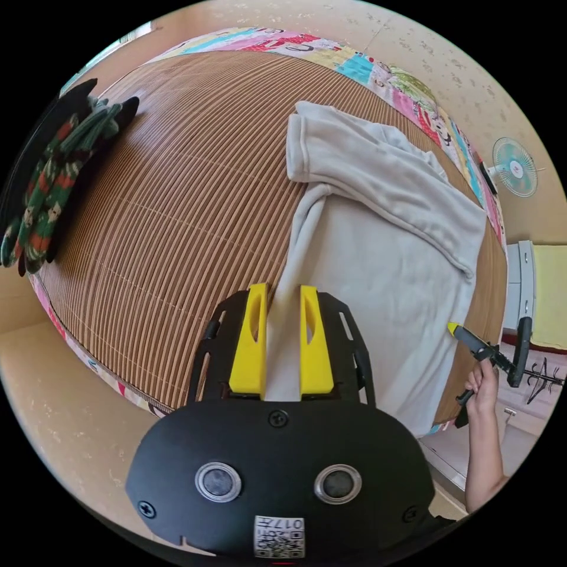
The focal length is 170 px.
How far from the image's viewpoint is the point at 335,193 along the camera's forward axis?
0.641 feet

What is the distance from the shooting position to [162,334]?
16.7 cm

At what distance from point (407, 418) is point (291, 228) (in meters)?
0.448

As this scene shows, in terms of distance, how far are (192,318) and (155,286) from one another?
0.061 metres

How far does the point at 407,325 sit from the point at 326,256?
18.4 centimetres

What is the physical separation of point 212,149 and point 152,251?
0.162 metres

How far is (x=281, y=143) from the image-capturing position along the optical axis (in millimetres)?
189

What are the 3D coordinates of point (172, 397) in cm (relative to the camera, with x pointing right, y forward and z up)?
(-15.4, 16.6, -14.6)

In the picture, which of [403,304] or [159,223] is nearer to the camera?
[159,223]

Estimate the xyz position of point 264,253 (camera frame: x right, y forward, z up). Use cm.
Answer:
(-2.5, 19.1, 4.2)

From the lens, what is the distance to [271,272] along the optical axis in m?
0.191

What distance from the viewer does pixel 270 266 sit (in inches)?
7.54

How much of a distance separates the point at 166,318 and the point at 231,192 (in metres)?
0.173

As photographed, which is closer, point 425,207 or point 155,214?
point 155,214

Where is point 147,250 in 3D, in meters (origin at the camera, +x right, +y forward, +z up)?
(-0.172, 0.162, 0.049)

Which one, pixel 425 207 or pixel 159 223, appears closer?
pixel 159 223

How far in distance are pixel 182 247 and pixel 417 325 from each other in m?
0.376

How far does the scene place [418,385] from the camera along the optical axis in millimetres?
240

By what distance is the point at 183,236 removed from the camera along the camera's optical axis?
17.1cm

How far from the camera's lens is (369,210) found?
0.215m

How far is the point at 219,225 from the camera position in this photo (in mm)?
179
